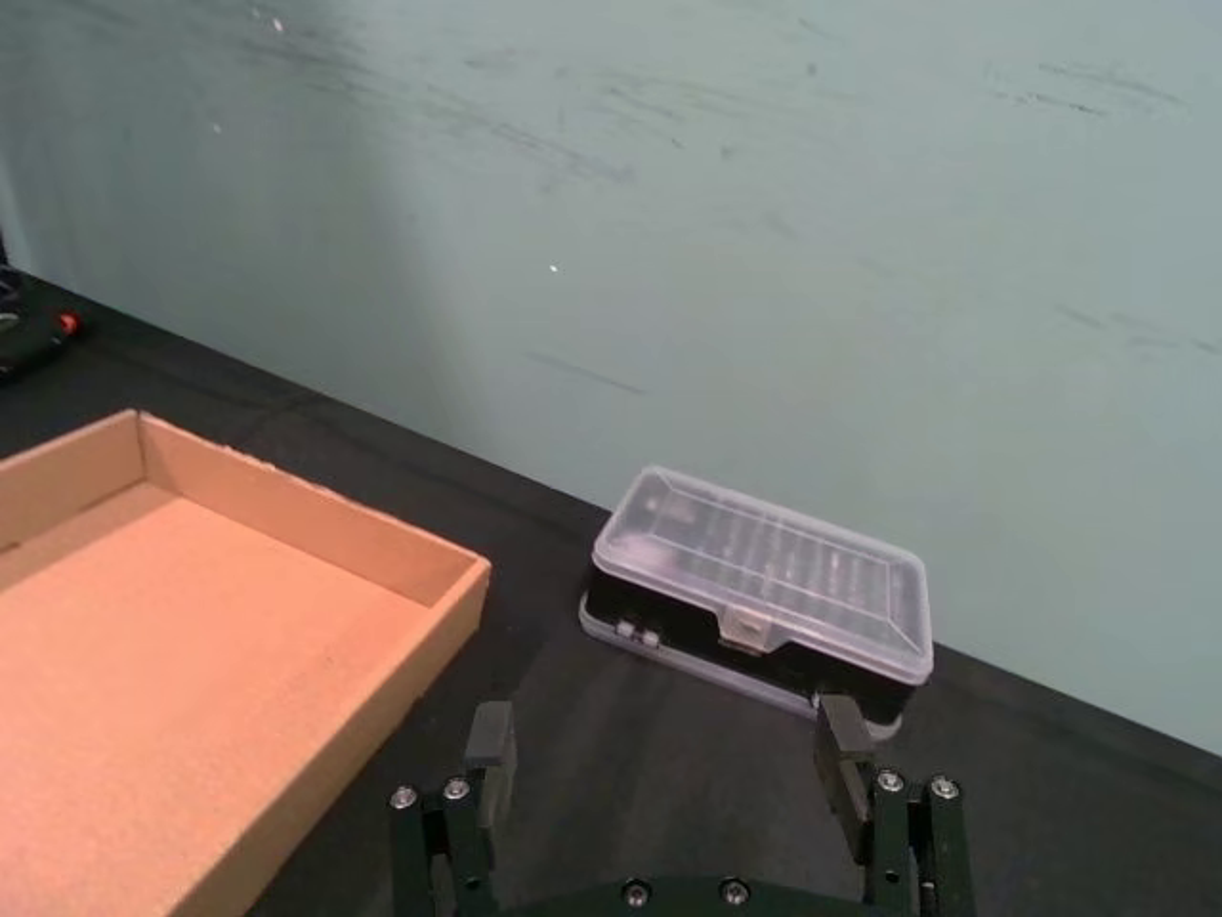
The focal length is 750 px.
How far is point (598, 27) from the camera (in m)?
0.591
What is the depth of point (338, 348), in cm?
83.5
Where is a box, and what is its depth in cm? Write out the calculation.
Pixel: (774, 602)
Endpoints: (598, 543), (932, 659)
Span in the image = sqrt((932 - 598)**2 + (659 - 543)**2) = 354 px
Real span ~ 15.1 cm
Distance from the camera = focal length * real span / span in the image = 750 * 15.1 / 354 = 32.0 cm
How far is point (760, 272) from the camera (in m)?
0.620
